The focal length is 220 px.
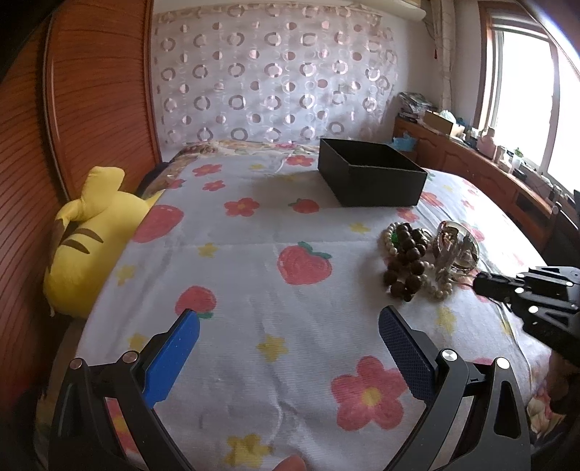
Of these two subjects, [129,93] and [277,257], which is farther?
[129,93]

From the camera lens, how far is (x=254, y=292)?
0.17m

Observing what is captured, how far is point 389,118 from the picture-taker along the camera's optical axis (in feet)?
6.05

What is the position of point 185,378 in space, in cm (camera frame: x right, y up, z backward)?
(-6.8, -8.6, -11.5)

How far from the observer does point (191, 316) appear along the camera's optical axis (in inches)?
3.95

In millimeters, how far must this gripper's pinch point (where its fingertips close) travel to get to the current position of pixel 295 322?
32

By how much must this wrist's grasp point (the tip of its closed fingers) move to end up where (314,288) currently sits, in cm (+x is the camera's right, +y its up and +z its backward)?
(2.1, 0.0, -4.9)

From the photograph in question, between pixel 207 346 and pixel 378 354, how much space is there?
0.392 ft

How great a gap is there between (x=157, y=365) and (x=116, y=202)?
567 mm

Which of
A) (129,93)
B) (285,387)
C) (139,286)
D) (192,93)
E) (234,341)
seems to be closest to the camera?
(285,387)

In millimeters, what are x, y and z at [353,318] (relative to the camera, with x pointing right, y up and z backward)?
(48, -54, -158)

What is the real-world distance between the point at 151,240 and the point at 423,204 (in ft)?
1.25

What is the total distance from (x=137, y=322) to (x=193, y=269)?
72 millimetres

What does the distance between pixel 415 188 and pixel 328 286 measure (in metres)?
0.20

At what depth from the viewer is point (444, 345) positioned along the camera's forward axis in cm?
13.5

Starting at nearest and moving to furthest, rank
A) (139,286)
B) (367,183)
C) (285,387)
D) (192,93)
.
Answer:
(285,387), (139,286), (367,183), (192,93)

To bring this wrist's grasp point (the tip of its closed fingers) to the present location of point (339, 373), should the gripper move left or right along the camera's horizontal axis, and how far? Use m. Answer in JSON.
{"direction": "right", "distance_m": 0.033}

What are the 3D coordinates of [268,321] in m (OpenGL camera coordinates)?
(-0.015, -0.054, -0.155)

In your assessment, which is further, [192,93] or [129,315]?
[192,93]

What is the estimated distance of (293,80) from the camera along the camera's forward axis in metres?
1.58

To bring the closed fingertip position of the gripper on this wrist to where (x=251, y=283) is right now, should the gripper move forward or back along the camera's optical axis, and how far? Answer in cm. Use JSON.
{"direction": "forward", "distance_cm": 5.0}

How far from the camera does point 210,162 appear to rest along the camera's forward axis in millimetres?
391

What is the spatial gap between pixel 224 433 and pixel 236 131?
2.16 m

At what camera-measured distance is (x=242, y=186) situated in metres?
0.31

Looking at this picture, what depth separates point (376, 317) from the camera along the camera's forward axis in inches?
6.24

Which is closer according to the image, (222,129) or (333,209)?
(333,209)

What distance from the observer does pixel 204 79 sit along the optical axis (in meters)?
1.45
